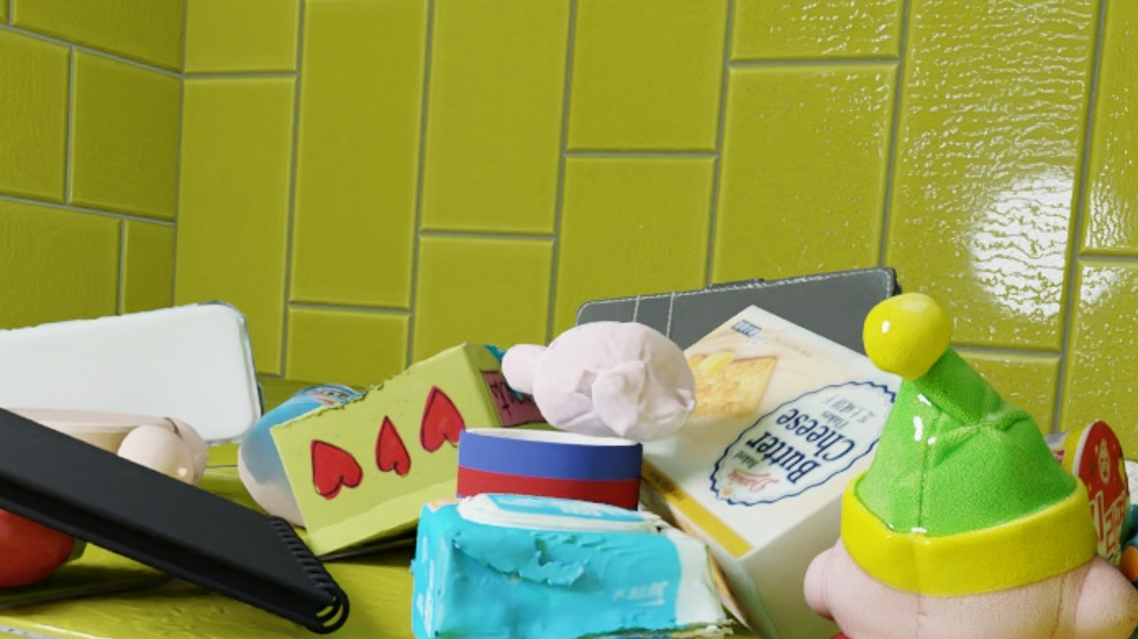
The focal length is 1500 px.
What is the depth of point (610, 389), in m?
0.577
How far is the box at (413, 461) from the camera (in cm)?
81.4
